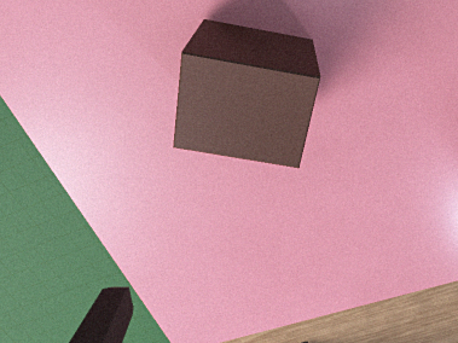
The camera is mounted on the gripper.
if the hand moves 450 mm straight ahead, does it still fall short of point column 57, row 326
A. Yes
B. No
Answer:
B
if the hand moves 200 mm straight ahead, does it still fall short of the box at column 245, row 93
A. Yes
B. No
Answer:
B
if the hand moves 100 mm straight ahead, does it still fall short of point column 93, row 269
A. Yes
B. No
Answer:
A
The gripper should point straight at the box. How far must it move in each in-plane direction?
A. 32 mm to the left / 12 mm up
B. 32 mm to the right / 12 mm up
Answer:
A
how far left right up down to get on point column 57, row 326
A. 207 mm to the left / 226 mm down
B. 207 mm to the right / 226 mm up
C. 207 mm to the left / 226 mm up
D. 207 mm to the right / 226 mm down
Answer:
A
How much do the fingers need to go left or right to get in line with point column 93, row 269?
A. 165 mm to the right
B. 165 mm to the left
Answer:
B
